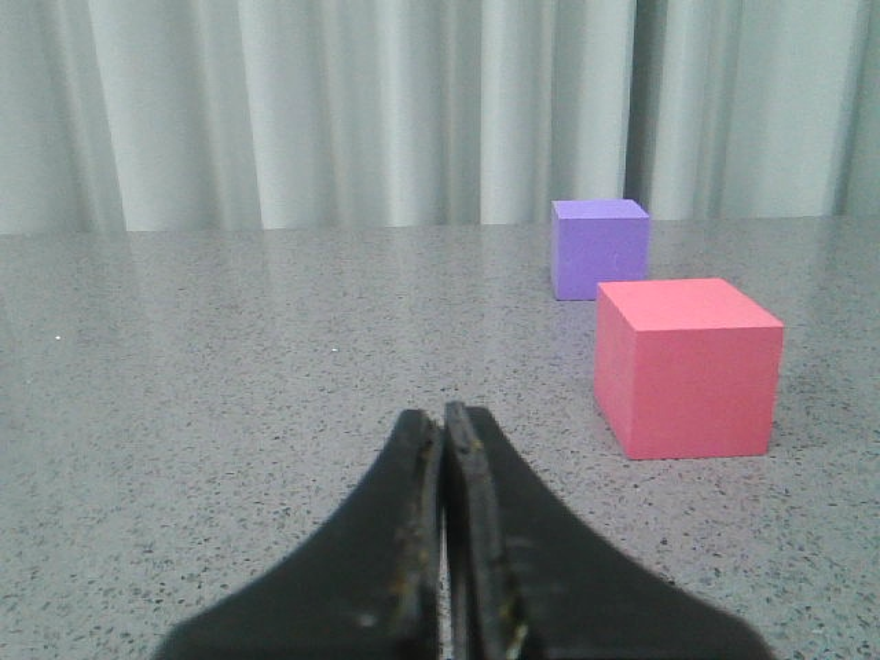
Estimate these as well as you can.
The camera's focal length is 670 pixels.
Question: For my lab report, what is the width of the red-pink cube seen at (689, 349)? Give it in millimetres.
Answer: 80

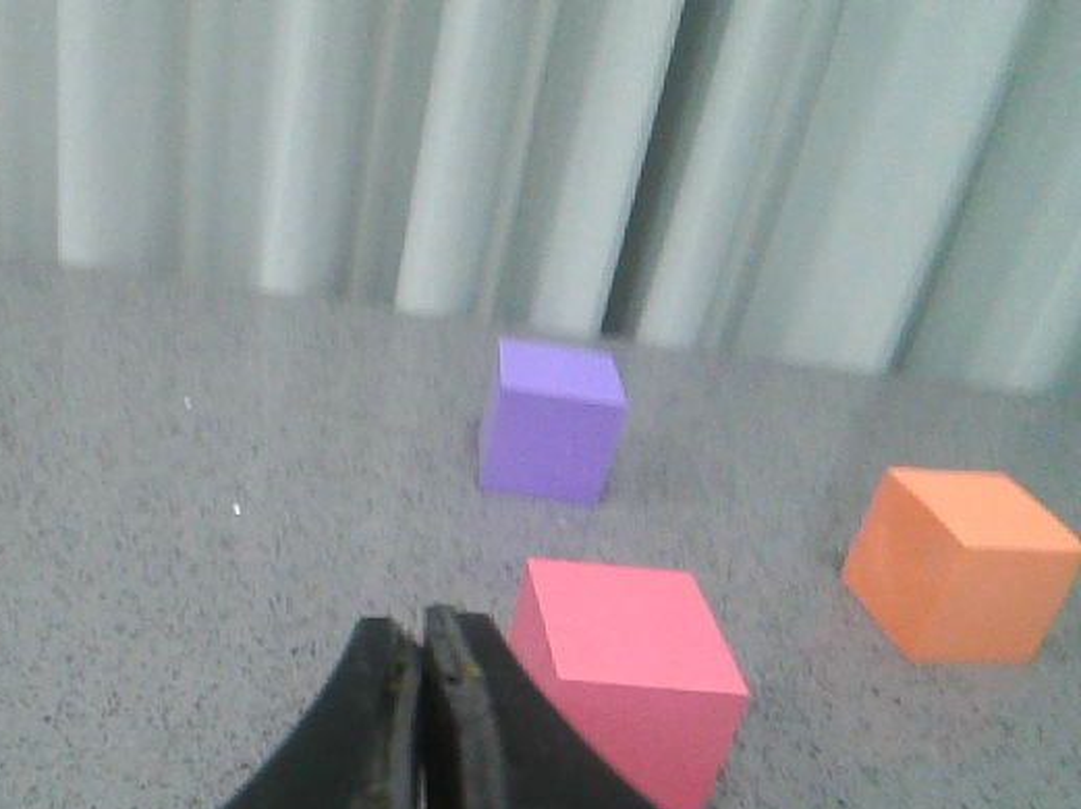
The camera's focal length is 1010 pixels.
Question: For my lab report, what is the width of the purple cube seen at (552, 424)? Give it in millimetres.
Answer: 65

